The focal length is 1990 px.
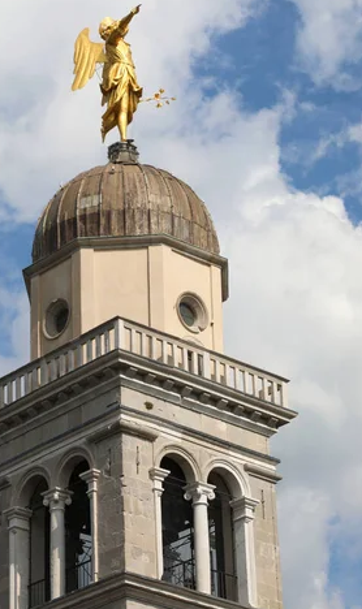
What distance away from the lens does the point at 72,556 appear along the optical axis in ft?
143

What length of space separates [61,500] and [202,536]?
316 cm

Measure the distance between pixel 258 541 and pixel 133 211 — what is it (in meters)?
8.15

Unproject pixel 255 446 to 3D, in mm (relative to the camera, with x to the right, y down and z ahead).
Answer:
(1702, 3242, 45258)

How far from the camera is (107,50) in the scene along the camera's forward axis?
1923 inches

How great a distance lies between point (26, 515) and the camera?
44.4 meters

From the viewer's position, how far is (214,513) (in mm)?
44577

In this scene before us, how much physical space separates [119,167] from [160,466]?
7863 mm

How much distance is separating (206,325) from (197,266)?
4.69 ft

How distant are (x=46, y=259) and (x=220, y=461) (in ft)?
21.3

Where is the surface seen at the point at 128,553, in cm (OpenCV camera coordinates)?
(-108, 511, 4082)

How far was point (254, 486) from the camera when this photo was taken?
44.8 m

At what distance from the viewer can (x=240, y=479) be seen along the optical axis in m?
44.4

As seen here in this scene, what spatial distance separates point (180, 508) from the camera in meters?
44.4

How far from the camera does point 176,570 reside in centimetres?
4327

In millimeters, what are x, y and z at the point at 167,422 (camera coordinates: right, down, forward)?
(-297, 2555, 43147)

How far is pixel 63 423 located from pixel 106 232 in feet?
15.6

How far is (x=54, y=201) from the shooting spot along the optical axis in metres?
47.3
